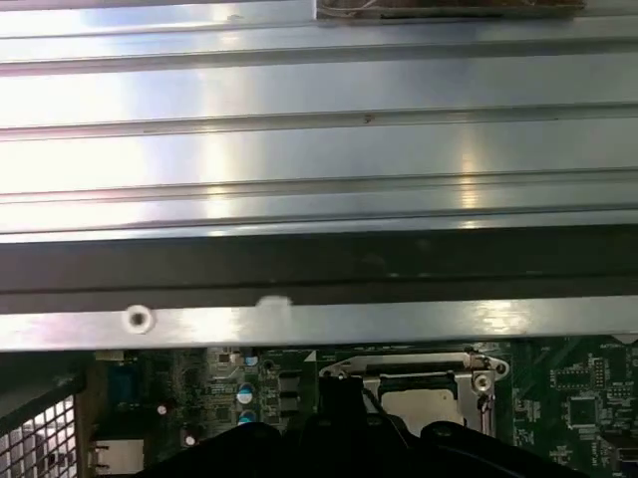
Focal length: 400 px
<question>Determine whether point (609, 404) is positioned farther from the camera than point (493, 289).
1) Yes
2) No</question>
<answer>1) Yes</answer>
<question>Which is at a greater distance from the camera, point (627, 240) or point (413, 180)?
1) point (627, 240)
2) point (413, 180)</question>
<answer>2) point (413, 180)</answer>
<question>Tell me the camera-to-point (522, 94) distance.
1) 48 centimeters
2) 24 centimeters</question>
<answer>2) 24 centimeters</answer>
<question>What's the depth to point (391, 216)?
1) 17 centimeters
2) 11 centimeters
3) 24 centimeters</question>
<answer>3) 24 centimeters</answer>
